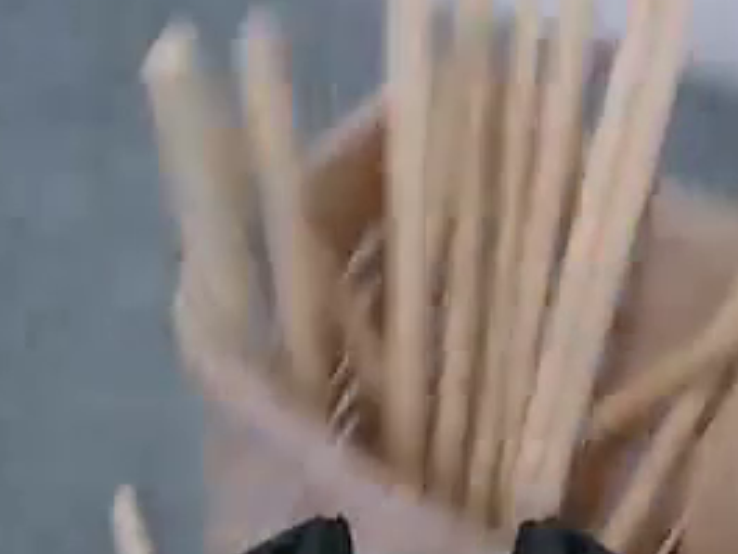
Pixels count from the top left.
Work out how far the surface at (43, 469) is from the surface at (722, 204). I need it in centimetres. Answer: The direct distance between the surface at (43, 469) and the surface at (722, 204) works out to 22.3 centimeters.
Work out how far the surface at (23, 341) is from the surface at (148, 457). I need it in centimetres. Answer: The direct distance between the surface at (23, 341) and the surface at (148, 457) works out to 4.9 centimeters.
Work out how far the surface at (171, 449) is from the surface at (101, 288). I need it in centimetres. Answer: The direct distance between the surface at (171, 449) and the surface at (101, 288) works out to 5.5 centimeters.
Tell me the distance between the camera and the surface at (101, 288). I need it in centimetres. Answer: The picture puts the surface at (101, 288) at a depth of 35.5 centimeters.
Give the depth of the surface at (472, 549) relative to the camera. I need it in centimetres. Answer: The depth at the surface at (472, 549) is 16.0 centimeters.
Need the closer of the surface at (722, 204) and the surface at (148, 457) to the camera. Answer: Of the surface at (722, 204) and the surface at (148, 457), the one in front from the camera's view is the surface at (148, 457).
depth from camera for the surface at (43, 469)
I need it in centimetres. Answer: The surface at (43, 469) appears at a camera distance of 32.1 centimeters.
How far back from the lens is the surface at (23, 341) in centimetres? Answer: The distance from the camera to the surface at (23, 341) is 34.2 centimeters.
